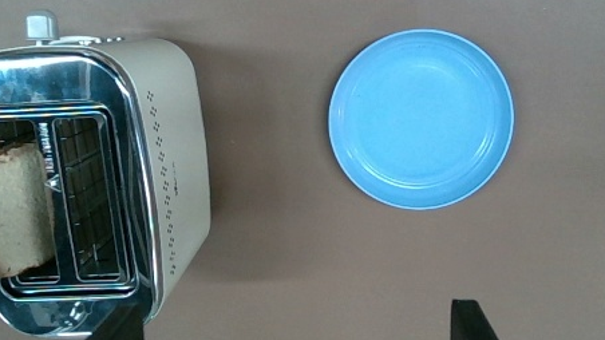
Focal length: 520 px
Say how far the blue plate at column 419, row 119 is from the toaster at column 170, row 149. [centimeters]
=> 26.6 centimeters
The blue plate width, in centimeters?
=> 20.1 centimeters
